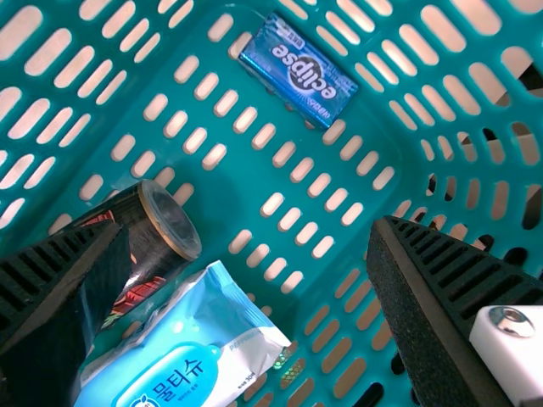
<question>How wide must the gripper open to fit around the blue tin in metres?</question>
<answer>Probably around 0.039 m.</answer>
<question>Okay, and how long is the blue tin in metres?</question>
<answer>Somewhere around 0.075 m.</answer>
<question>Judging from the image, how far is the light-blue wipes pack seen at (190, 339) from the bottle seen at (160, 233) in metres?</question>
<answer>Estimated: 0.074 m.</answer>
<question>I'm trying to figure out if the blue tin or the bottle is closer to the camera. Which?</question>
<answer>The bottle, by the look of it.</answer>
